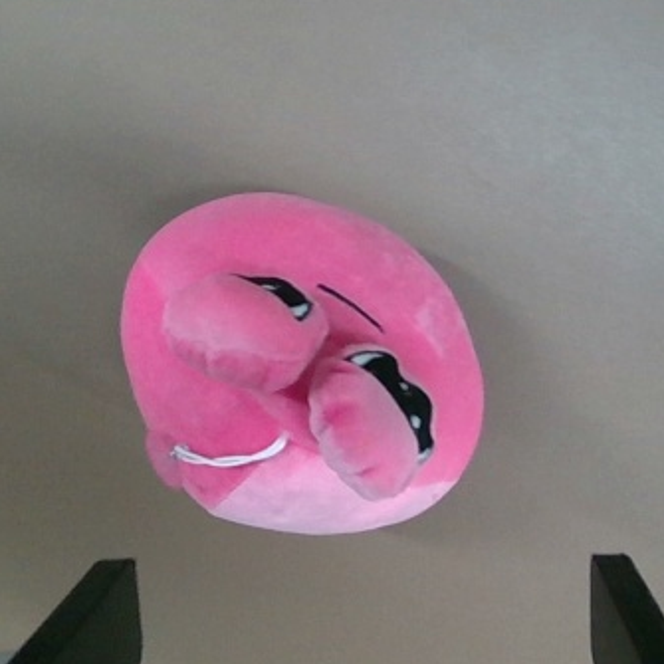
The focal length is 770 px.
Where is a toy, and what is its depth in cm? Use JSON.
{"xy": [304, 369], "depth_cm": 26.7}
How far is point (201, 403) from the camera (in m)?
0.31
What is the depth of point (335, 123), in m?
0.42
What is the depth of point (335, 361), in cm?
27.7
